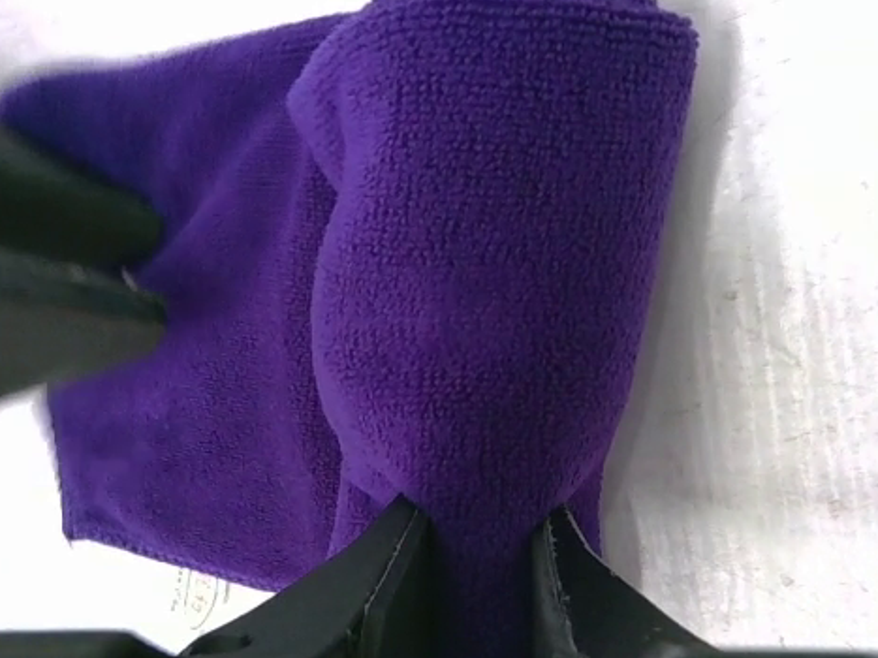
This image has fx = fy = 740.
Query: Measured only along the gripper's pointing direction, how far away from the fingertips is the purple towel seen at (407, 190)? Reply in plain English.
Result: The remaining forward travel before the fingers are even with the purple towel seen at (407, 190) is 19 millimetres.
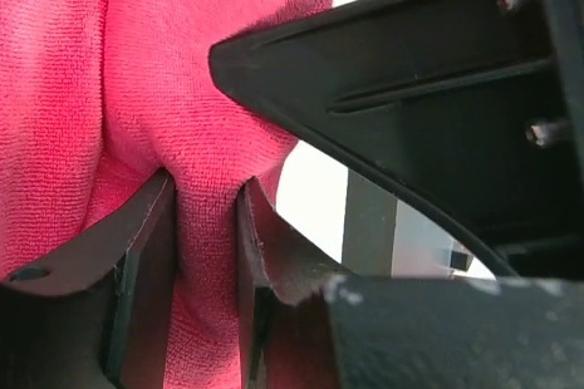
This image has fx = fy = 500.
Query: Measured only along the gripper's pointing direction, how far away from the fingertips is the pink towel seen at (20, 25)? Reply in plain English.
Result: The remaining forward travel before the fingers are even with the pink towel seen at (20, 25) is 15 millimetres.
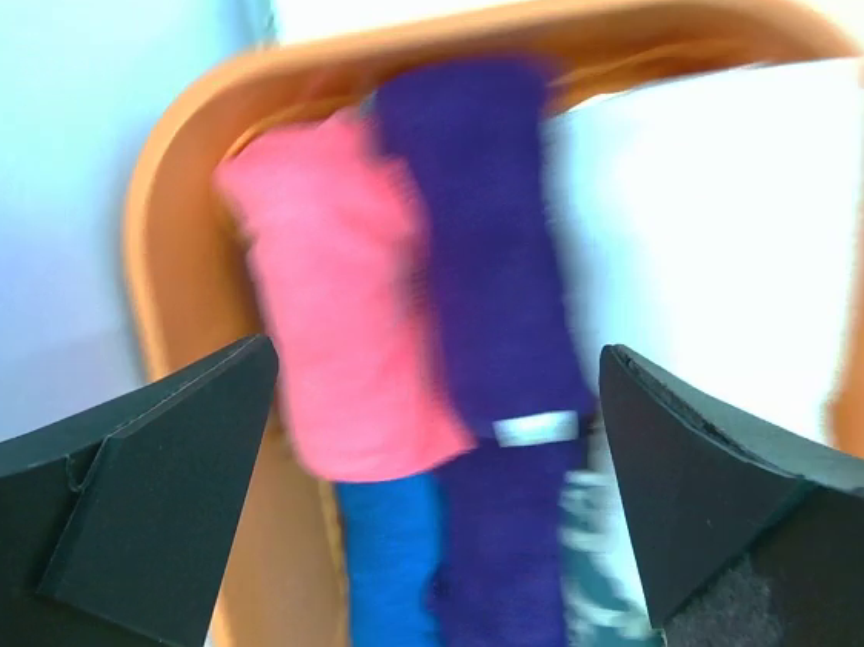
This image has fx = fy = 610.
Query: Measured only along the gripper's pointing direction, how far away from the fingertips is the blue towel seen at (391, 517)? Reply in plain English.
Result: The remaining forward travel before the fingers are even with the blue towel seen at (391, 517) is 31 millimetres.
